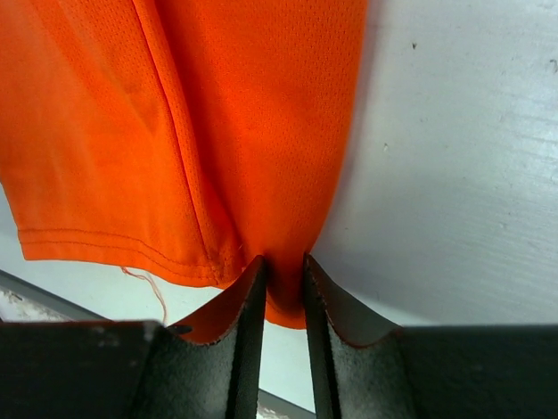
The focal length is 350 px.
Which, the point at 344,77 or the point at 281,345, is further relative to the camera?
the point at 281,345

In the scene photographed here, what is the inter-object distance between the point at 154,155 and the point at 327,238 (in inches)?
3.08

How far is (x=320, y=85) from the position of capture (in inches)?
4.27

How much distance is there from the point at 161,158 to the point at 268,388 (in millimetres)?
151

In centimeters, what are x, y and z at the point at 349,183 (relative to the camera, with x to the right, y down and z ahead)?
(2.5, -0.9, 12.4)

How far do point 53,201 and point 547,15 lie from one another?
0.22m

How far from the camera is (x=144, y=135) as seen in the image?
0.472 feet

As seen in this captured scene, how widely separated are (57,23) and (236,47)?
3.00 inches

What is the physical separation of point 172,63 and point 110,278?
0.15 metres

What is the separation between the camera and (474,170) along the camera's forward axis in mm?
105

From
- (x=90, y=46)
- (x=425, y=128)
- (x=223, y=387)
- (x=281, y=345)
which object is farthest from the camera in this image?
(x=281, y=345)

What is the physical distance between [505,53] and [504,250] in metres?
0.06

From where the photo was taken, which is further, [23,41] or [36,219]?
[36,219]

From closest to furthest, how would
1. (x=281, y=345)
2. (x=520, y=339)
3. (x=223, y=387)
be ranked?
1. (x=520, y=339)
2. (x=223, y=387)
3. (x=281, y=345)

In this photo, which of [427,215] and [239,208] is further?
[239,208]

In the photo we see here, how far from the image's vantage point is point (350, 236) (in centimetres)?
13.5

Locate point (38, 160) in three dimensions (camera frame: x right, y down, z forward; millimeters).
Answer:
(-124, -26, 183)

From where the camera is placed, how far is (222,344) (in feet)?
0.21

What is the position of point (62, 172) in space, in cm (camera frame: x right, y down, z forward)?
(-11.0, -1.9, 18.0)

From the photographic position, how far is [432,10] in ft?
0.30

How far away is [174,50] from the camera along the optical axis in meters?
0.12

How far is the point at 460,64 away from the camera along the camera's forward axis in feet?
0.31

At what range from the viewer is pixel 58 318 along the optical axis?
271mm
